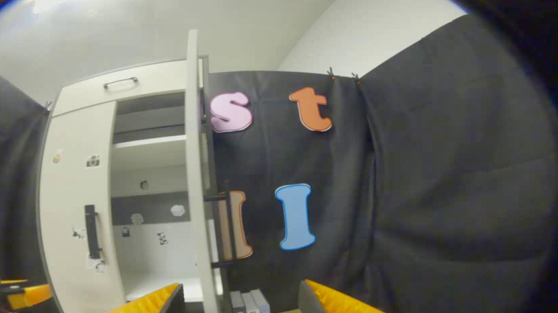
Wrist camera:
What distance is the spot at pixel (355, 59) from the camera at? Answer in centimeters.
Roughly 132.7 cm
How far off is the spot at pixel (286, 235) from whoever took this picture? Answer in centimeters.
Roughly 87.1 cm
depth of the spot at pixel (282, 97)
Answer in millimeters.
Roughly 1097 mm
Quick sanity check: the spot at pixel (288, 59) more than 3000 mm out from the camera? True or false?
False
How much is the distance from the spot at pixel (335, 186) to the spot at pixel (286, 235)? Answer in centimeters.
Roughly 34.5 cm
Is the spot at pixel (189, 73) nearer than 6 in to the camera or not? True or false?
False
